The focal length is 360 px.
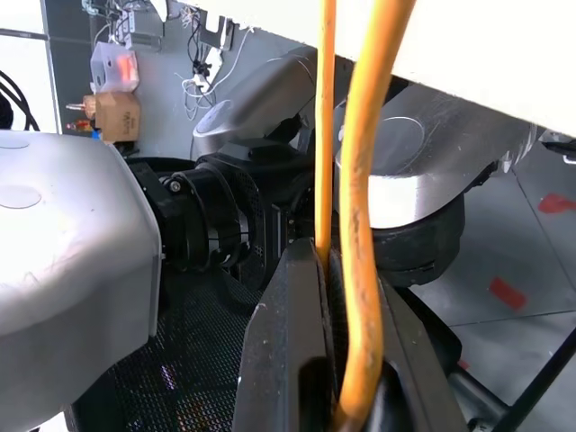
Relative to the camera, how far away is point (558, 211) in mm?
766

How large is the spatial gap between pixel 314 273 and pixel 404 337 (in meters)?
0.02

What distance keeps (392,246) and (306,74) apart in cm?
27.7

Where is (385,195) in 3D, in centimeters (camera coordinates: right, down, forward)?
(6.8, -1.4, 23.9)

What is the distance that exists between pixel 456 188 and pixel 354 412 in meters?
0.21

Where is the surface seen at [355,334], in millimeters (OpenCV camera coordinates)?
(12, 20, 60)

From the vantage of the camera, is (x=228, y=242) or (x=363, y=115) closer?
(x=363, y=115)

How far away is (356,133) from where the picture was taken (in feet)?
0.19

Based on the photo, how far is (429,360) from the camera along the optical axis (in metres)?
0.06

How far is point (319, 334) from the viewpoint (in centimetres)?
6.3

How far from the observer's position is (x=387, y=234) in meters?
0.25

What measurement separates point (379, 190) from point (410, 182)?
0.073 feet

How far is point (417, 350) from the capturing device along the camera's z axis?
0.06 m

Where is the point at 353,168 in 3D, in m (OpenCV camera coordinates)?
(0.011, -0.008, 0.059)

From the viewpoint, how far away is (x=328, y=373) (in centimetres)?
6.1

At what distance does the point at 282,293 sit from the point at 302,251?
0.047 ft

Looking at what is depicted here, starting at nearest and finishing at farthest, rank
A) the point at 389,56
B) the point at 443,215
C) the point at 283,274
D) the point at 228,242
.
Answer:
the point at 389,56 < the point at 283,274 < the point at 228,242 < the point at 443,215

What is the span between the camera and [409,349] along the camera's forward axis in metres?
0.06

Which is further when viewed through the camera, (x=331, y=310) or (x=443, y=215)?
(x=443, y=215)

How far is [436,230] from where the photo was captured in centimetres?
25.6

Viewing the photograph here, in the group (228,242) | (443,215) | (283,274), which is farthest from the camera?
(443,215)

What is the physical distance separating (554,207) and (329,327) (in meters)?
0.91

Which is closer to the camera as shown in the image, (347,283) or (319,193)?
(347,283)
